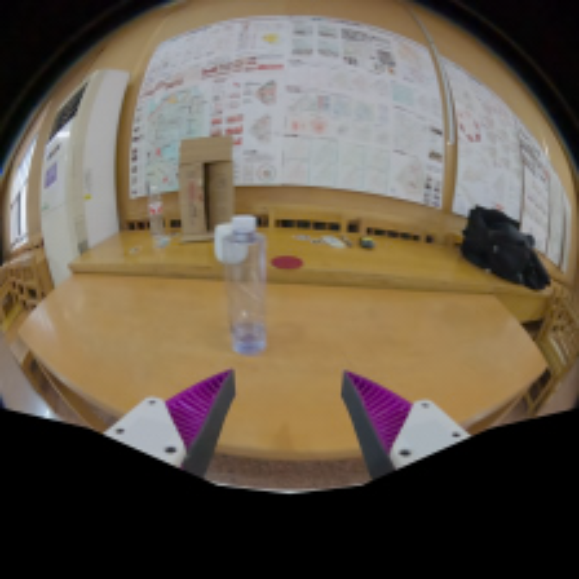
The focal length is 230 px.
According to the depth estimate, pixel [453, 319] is 50 centimeters from the camera.
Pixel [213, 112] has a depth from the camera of 76 centimeters.
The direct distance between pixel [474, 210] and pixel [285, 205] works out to 91 centimeters.
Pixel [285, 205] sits 99 centimeters from the camera.
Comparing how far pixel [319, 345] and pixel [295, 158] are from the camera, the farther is pixel [295, 158].
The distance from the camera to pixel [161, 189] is 94 centimeters.
